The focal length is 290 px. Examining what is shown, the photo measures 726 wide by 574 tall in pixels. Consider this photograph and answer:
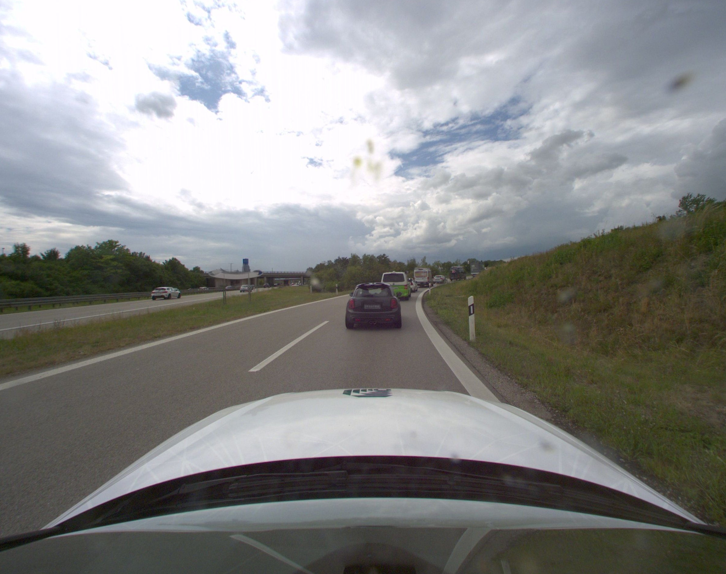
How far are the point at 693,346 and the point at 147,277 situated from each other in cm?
8772

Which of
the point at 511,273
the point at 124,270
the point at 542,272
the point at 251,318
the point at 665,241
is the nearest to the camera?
the point at 665,241

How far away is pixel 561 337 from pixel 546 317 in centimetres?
205

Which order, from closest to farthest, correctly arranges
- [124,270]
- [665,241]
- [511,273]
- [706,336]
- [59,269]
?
[706,336]
[665,241]
[511,273]
[59,269]
[124,270]

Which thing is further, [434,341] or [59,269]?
[59,269]

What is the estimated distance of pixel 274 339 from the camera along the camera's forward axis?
25.5 feet

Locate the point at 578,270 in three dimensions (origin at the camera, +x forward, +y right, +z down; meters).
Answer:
(11.57, 8.45, -0.66)

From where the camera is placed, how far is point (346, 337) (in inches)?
310

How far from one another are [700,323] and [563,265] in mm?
8760

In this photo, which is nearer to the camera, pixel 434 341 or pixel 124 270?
pixel 434 341

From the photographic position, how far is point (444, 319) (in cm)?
1029

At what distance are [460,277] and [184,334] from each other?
56.4 m

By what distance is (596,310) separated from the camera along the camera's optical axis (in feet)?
27.4

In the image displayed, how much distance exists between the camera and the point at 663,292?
7101 mm

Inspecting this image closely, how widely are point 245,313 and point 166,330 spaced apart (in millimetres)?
4664

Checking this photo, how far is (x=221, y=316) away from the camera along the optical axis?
12974 millimetres

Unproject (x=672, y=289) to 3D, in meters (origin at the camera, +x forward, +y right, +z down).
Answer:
(6.80, 7.13, 0.06)

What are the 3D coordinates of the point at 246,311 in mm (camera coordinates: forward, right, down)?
(15883, -6253, 1262)

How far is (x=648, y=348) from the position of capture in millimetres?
5932

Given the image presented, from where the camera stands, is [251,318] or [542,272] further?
[542,272]

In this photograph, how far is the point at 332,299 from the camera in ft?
73.2

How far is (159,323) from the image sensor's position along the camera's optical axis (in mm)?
11705

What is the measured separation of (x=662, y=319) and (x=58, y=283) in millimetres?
69291
